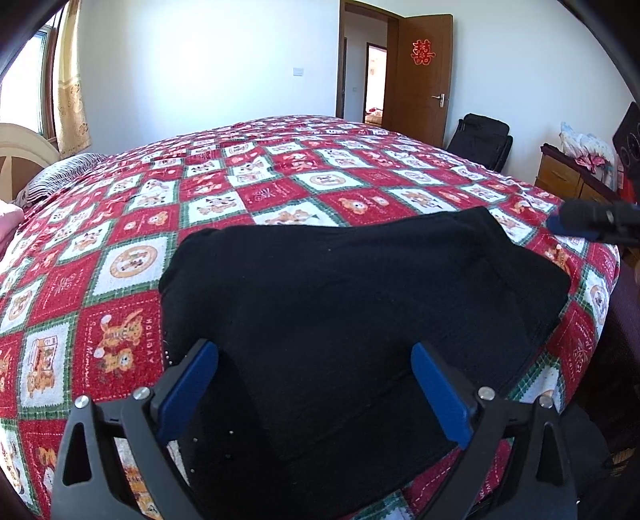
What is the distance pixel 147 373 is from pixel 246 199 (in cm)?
24.8

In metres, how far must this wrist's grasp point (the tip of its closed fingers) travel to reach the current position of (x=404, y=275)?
0.062

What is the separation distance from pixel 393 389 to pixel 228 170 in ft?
1.502

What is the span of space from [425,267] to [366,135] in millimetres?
806

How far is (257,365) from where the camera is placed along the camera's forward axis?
0.326 ft

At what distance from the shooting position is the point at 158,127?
1.569m

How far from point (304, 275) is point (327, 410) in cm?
6.5

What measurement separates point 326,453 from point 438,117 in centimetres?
277.6

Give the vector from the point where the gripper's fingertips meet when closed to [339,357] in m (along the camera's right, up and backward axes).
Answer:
(0.012, -0.001, 0.030)

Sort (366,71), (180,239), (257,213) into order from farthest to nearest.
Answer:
(366,71) > (257,213) > (180,239)

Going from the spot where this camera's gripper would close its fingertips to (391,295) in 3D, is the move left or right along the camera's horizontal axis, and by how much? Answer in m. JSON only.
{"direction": "right", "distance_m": 0.041}

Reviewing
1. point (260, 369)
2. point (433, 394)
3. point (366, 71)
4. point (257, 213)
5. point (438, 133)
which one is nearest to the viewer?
point (433, 394)

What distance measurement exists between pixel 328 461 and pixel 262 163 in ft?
1.555

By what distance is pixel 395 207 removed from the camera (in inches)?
10.98

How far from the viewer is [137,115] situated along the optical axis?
1.397m

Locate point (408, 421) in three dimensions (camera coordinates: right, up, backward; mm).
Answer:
(42, -65, -87)

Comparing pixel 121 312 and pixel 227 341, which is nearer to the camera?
pixel 227 341

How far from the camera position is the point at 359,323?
11.0 cm

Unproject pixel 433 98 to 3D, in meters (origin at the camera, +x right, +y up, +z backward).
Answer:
(1.250, 1.809, -1.825)

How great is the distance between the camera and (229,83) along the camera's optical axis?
162.0cm

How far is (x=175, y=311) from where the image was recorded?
11.4 cm

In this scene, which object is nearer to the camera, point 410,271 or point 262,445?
point 262,445

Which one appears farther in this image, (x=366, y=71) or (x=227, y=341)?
(x=366, y=71)

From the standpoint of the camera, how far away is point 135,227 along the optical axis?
0.241 metres

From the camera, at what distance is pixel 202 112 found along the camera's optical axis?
5.538 feet

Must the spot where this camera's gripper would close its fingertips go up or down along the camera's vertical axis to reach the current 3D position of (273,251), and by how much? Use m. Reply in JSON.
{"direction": "up", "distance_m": 0.047}

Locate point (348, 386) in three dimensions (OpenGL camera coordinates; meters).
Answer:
(0.015, -0.047, -0.094)
